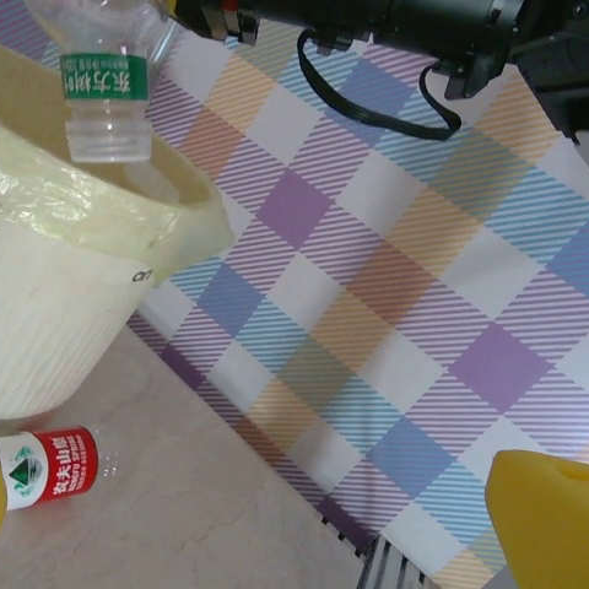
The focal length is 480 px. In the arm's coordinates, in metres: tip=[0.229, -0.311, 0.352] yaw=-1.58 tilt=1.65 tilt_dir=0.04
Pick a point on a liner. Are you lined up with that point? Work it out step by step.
Liner: pixel (39, 184)
Where the gripper would land, going straight down: below the picture
Error right in the picture ~ -0.118 m
Error up in the picture ~ 0.226 m
Picture right, in the arm's axes = (cos(yaw), sin(yaw)) = (cos(-1.58), sin(-1.58)) = (-0.009, -1.000)
Picture up, in the arm's axes = (-sin(yaw), cos(yaw)) = (1.000, -0.009)
Move = error right * picture right + error up * picture up = -0.118 * (-0.009, -1.000) + 0.226 * (1.000, -0.009) = (0.227, 0.116) m
New position = tip + move = (0.229, -0.311) + (0.227, 0.116) = (0.456, -0.195) m
Length of the move = sqrt(0.227**2 + 0.116**2) = 0.255 m
Lined up (within 0.02 m)? 0.255 >= 0.02, so no
